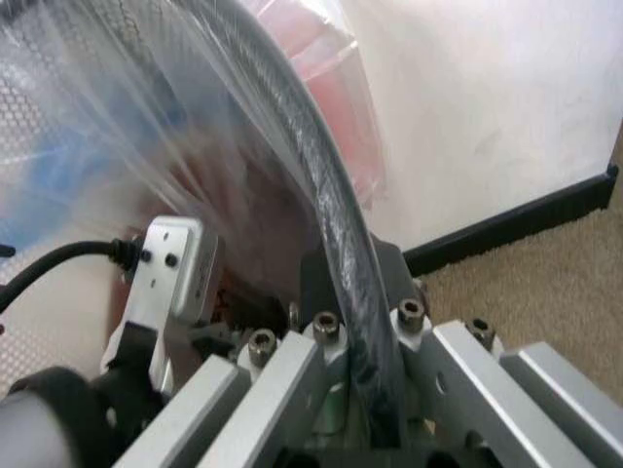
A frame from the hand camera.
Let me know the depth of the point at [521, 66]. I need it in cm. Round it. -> 35 cm
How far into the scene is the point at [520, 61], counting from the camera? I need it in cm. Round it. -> 35 cm
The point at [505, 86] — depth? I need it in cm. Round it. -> 36 cm
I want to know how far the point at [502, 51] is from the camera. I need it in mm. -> 341 mm
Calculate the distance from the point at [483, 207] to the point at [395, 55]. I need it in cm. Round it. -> 23 cm
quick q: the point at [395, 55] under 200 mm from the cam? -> nope
